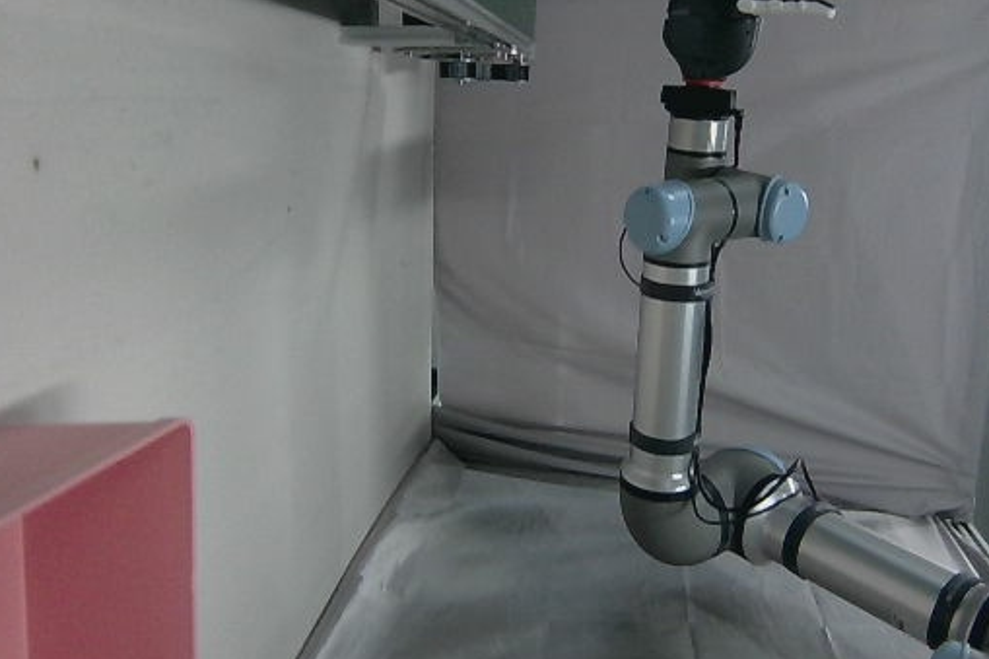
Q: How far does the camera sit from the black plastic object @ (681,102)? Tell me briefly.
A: Maybe 107.5 cm.
